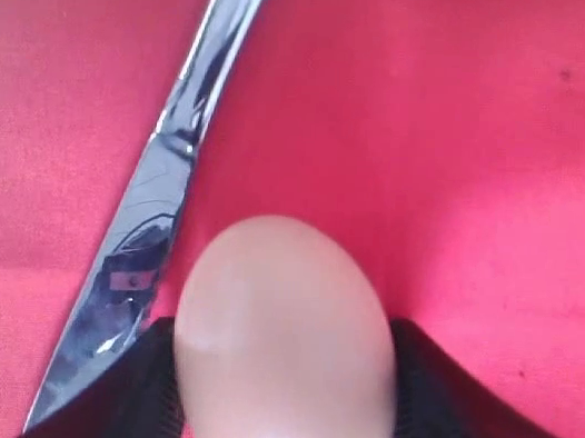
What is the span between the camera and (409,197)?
0.391 ft

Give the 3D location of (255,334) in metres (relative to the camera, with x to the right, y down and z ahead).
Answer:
(-0.007, 0.021, 0.098)

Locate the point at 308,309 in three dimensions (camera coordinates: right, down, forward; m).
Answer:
(0.003, 0.016, 0.099)

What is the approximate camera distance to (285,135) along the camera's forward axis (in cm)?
11.7

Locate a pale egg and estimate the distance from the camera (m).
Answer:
(284, 350), 0.098 m

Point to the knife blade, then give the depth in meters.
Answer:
(167, 205), 0.121 meters

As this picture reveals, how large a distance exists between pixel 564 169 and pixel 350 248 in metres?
0.05

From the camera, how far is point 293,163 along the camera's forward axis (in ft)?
0.39

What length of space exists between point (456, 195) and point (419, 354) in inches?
1.46

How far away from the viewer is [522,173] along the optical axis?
4.60 inches

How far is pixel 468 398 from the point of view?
8.6cm

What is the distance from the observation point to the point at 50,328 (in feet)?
0.42

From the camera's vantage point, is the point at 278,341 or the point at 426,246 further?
the point at 426,246

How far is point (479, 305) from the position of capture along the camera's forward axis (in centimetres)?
12.3

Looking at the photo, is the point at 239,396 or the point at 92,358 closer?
the point at 239,396

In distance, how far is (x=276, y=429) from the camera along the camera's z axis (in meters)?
0.10

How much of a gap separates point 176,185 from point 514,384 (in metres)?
0.09

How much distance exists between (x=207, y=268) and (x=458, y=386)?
1.95 inches
